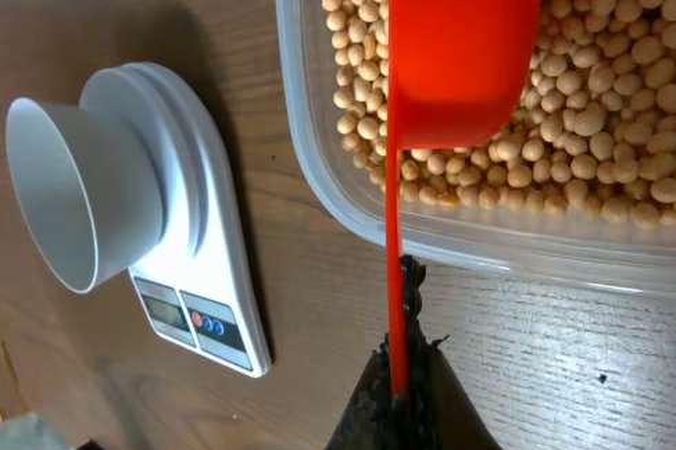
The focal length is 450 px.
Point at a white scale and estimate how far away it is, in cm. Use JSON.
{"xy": [190, 275], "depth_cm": 32.0}
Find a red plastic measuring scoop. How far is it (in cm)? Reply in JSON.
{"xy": [461, 18], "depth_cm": 8.9}
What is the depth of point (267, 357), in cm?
32.0
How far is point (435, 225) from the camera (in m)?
0.133
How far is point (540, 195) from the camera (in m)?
0.131
